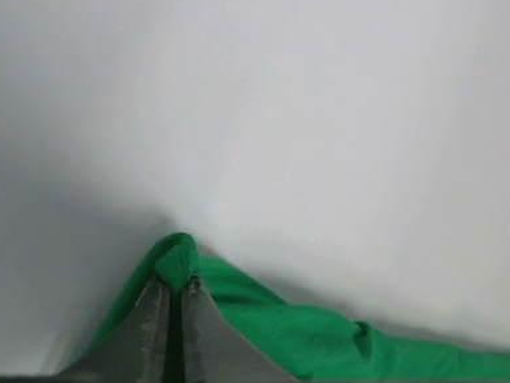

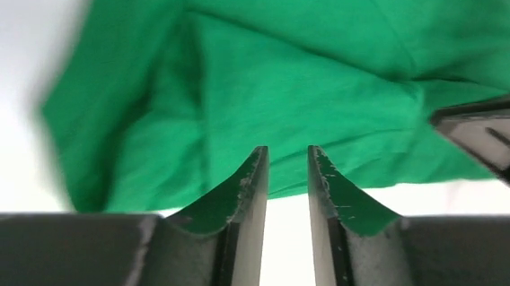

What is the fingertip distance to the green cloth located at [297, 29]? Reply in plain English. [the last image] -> 9.4 centimeters from the fingertips.
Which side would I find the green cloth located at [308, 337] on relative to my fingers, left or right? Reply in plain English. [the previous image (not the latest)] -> Looks like right.
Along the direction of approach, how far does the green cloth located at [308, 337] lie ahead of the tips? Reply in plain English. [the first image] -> Around 1.1 centimeters to go.
